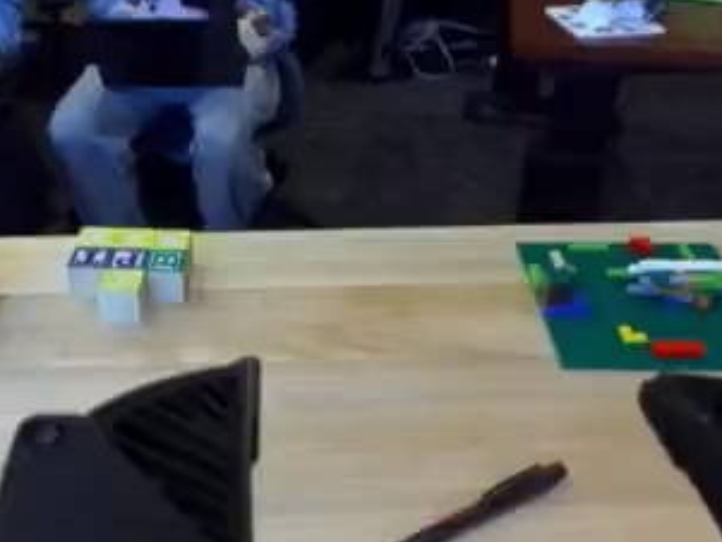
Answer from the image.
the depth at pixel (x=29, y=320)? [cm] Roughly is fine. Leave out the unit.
63
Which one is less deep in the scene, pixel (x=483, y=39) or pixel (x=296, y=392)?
pixel (x=296, y=392)
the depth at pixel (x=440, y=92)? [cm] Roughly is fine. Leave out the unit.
293
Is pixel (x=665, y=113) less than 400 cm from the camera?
Yes.
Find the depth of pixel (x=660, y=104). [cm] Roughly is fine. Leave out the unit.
298
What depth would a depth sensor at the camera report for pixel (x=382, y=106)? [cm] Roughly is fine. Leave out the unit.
283
